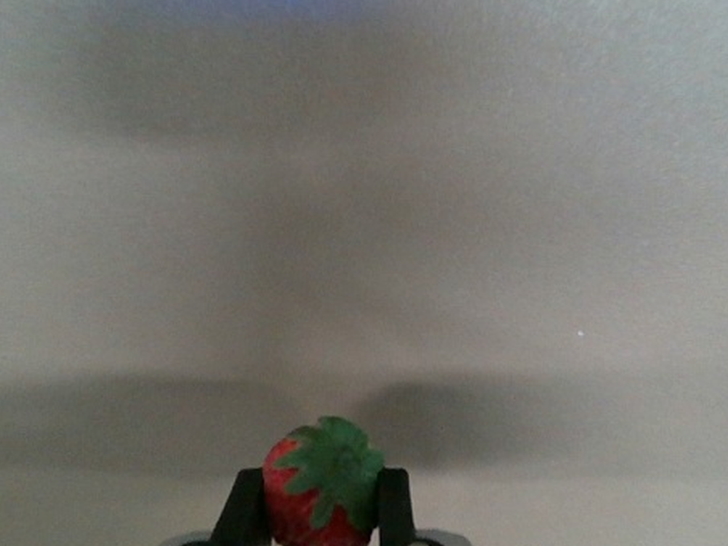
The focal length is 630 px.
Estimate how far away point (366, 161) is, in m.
0.145
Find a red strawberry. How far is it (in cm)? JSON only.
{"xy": [322, 467], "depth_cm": 14.3}
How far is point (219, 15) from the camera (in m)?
0.132
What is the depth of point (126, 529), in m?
0.197
